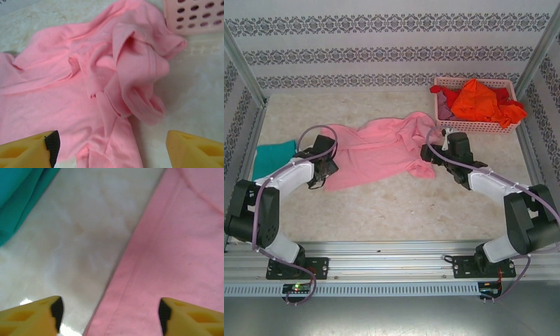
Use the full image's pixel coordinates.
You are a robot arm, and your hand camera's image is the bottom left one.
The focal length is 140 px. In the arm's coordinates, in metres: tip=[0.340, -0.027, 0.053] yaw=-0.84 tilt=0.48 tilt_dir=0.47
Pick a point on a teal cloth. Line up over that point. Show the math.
Teal cloth: at (17, 196)
Spot straight below the gripper: (104, 288)
Gap right in the image ≈ -0.072 m
Gap up in the image ≈ 0.079 m
Image right, in the arm's axes = (cos(yaw), sin(yaw)) = (cos(-0.84), sin(-0.84)) = (0.667, -0.745)
Image up, in the arm's axes = (-sin(yaw), cos(yaw)) = (0.745, 0.667)
Move = gap right × image right + gap up × image up = -0.072 × (0.667, -0.745) + 0.079 × (0.745, 0.667) = (0.011, 0.106) m
New position = tip + move = (0.340, -0.027) + (0.011, 0.106) = (0.351, 0.079) m
Distance to move = √(0.011² + 0.106²) = 0.107 m
Already lined up (within 0.02 m)? 0.107 ≥ 0.02, so no
